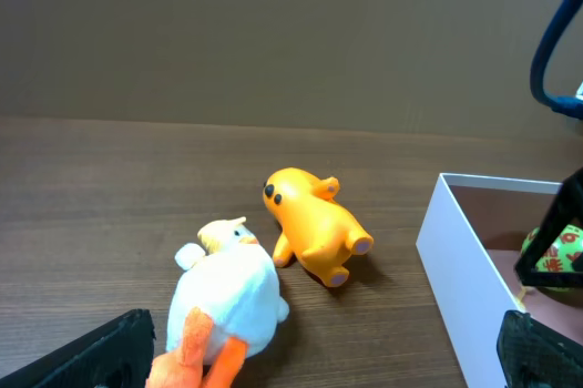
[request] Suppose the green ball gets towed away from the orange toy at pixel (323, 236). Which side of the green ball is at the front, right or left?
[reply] right
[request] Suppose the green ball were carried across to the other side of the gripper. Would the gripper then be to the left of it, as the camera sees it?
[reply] no
